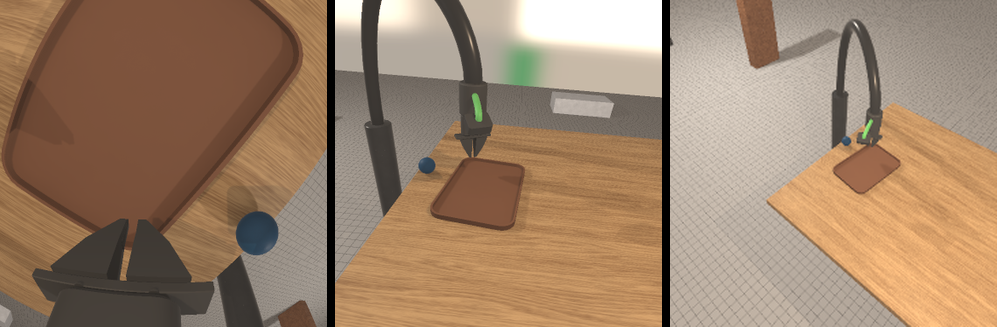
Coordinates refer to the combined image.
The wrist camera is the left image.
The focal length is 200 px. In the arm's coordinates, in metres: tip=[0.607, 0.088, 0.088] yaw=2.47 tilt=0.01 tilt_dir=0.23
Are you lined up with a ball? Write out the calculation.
Ball: at (257, 232)
Where the gripper would land: (140, 192)
Error right in the image ≈ 0.103 m
Error up in the image ≈ -0.020 m
Image right, in the arm's axes = (cos(yaw), sin(yaw)) = (cos(2.47), sin(2.47)) = (-0.783, 0.622)
Image up, in the arm's axes = (-sin(yaw), cos(yaw)) = (-0.622, -0.783)
Move = error right · image right + error up · image up = 0.103 · (-0.783, 0.622) + (-0.020) · (-0.622, -0.783) = (-0.068, 0.080) m
New position = tip + move = (0.607, 0.088) + (-0.068, 0.080) = (0.539, 0.168) m
Length of the move = √((-0.068)² + 0.080²) = 0.105 m
Lined up (within 0.02 m)? 0.105 ≥ 0.02, so no
